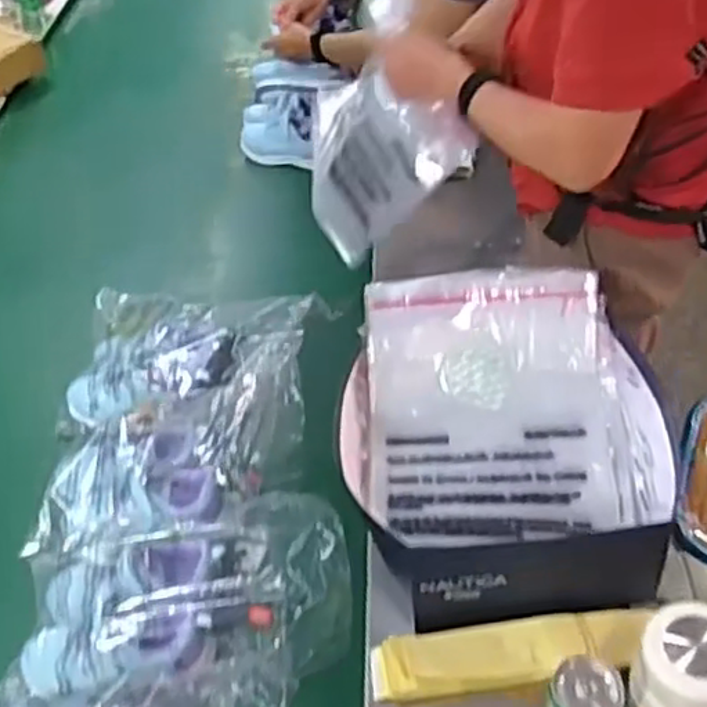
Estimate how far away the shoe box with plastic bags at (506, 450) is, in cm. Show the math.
Edges: (499, 269), (499, 622)
Actual span ≈ 38.6 cm
Span in the image = 622 - 269 = 353 px
Focal length ≈ 870 px
Distance from the camera = focal length * actual span / span in the image = 870 * 38.6 / 353 = 95.1 cm
